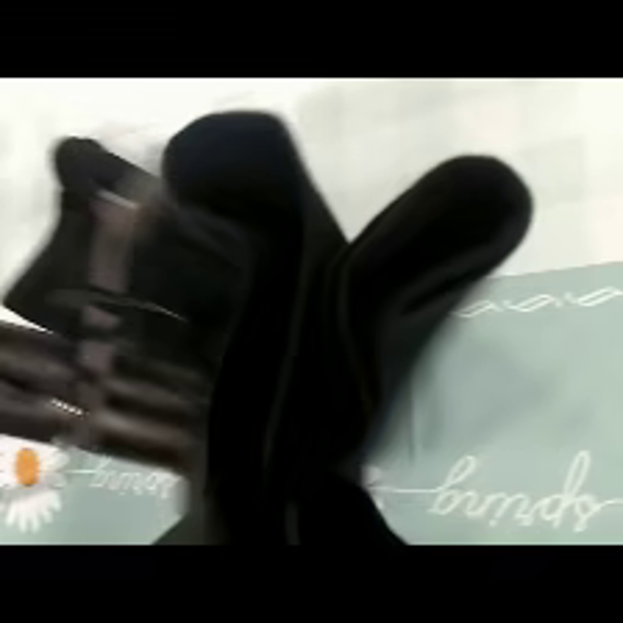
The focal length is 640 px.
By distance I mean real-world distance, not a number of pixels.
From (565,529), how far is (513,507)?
0.098 feet

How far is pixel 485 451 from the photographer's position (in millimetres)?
389

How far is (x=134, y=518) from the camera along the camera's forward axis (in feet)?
1.776

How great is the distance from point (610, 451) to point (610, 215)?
0.135 m

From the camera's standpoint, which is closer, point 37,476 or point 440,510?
point 440,510

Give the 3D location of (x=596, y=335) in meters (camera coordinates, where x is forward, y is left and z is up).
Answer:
(0.366, -0.187, 0.006)

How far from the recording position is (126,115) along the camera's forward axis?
1.960 feet

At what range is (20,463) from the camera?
2.062ft

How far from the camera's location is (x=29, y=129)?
674mm

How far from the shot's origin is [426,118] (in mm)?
433

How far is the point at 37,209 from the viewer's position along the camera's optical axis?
0.655 meters

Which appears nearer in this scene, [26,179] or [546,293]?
[546,293]

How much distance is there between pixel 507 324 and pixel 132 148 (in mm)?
377

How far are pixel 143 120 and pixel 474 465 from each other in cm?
41.7

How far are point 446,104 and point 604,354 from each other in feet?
0.632

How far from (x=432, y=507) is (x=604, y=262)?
7.00 inches

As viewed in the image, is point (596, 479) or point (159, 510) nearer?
point (596, 479)

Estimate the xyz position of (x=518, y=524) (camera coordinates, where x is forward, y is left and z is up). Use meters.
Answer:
(0.374, -0.145, -0.104)

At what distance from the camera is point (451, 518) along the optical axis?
1.294 ft

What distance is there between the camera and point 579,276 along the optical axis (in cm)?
37.3

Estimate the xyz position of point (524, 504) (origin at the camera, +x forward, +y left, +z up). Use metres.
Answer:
(0.374, -0.149, -0.093)
